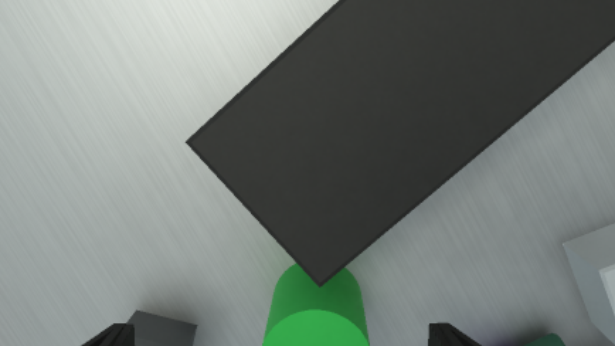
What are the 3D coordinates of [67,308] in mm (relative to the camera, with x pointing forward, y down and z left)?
(219, 47, 84)

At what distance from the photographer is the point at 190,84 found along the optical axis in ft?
0.67

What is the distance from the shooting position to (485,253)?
0.21 m

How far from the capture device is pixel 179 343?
0.660ft

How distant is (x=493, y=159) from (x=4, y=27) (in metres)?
0.16

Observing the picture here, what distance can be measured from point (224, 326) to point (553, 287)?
0.11 meters

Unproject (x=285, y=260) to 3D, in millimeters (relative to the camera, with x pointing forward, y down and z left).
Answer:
(214, 30, 7)

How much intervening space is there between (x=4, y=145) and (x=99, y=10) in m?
0.06

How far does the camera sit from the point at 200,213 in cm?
21.2

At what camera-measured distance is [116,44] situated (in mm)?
203

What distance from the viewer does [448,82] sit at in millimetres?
157

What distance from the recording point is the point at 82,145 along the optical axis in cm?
20.9

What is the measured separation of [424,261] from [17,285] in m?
0.14

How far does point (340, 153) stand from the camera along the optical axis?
0.526 feet
